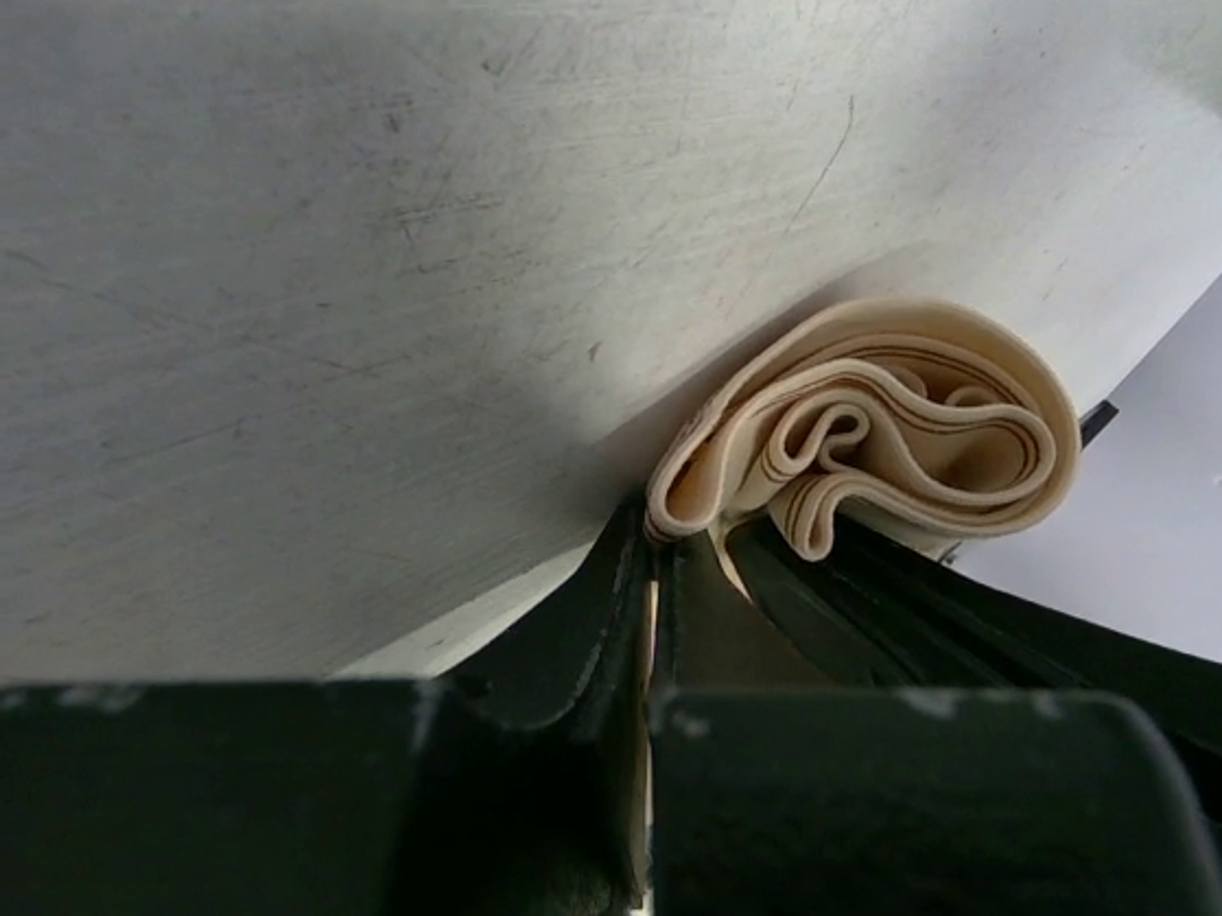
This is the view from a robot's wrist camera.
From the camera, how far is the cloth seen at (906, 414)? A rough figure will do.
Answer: 14 cm from the camera.
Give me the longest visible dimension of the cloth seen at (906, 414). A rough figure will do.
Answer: It measures roughly 7 cm.
